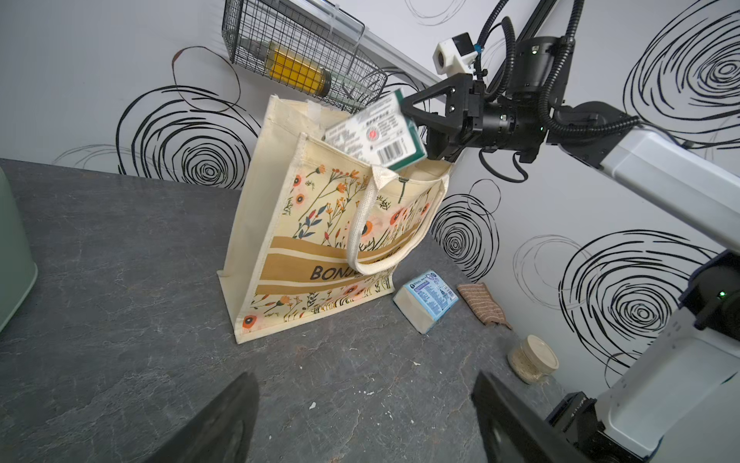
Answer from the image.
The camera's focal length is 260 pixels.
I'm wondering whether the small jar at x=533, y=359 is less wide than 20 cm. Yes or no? Yes.
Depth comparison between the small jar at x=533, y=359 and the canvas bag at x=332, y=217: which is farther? The small jar.
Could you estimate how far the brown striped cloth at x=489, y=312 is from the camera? Approximately 73 cm.
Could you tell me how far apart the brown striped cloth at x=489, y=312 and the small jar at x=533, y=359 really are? 16 cm
